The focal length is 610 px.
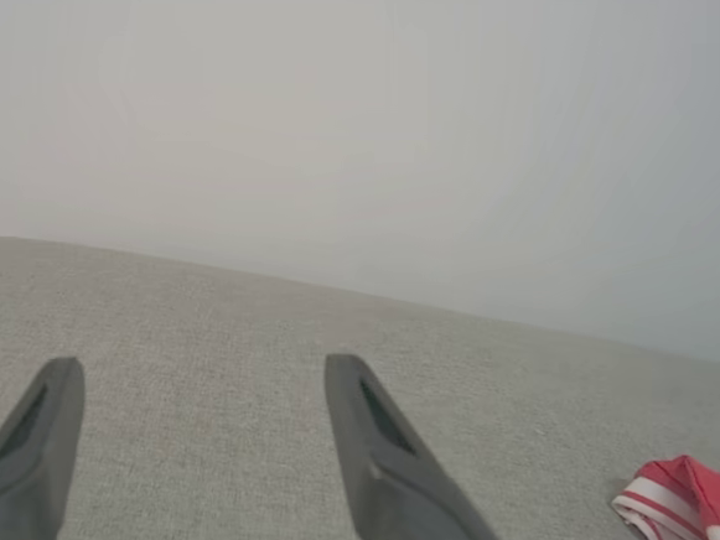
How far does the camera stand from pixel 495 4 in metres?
0.613

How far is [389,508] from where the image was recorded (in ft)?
0.258

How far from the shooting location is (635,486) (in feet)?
1.053

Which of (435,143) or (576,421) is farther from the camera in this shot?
(435,143)

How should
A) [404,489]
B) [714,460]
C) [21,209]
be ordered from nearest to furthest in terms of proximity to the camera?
[404,489] < [714,460] < [21,209]

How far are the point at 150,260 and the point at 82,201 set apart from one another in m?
0.205

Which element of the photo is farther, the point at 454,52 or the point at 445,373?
the point at 454,52

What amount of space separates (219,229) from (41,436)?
59.2cm

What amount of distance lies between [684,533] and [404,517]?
28.6 cm

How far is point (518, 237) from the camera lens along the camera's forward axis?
2.316 ft

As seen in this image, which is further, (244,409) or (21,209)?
(21,209)

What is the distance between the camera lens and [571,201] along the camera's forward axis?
27.43 inches

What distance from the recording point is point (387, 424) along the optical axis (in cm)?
9.2

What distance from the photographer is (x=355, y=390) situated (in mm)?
96

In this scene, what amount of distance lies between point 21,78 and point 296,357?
1.420 feet

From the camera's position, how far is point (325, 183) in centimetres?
65.4

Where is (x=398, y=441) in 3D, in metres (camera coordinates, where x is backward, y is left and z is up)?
(-0.089, -0.005, -0.025)

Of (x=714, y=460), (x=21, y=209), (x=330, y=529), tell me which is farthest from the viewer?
(x=21, y=209)

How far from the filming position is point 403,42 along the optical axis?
2.020 ft

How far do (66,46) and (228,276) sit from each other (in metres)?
0.306

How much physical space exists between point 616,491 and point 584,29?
1.482ft

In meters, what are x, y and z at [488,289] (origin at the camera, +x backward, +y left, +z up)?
(-0.725, -0.138, -0.024)

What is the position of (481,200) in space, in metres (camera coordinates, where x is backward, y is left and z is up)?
(-0.684, -0.121, 0.071)
